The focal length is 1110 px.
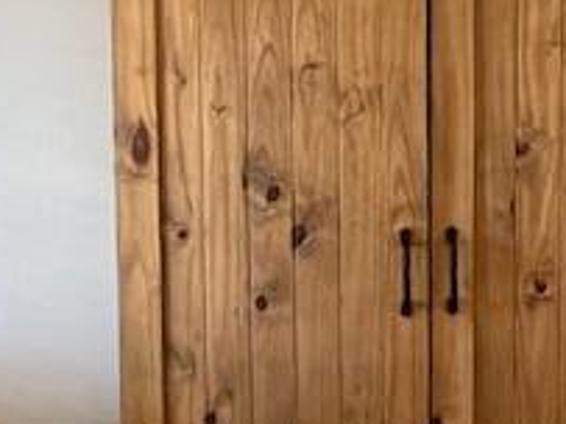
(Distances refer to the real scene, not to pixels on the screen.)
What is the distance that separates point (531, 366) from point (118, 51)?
1292 mm

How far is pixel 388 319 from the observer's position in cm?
278

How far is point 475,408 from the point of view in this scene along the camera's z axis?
9.18 feet

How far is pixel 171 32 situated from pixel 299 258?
64cm

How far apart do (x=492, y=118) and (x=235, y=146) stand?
640mm

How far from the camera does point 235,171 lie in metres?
2.77

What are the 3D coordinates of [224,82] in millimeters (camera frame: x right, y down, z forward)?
(-140, -319, 2749)

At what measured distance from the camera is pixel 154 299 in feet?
9.20

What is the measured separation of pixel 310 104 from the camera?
2739 mm

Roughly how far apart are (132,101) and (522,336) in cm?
113

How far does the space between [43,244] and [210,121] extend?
1.70 feet

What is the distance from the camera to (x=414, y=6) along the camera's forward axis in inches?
106

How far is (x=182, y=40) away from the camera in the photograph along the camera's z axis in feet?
9.01

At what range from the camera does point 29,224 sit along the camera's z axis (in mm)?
2838

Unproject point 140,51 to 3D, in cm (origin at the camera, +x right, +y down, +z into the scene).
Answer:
(-34, -39, 274)

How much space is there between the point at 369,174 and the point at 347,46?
0.32m

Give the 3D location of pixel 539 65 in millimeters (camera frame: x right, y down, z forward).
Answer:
(639, -364, 2702)

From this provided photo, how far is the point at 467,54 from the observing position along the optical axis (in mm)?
2689
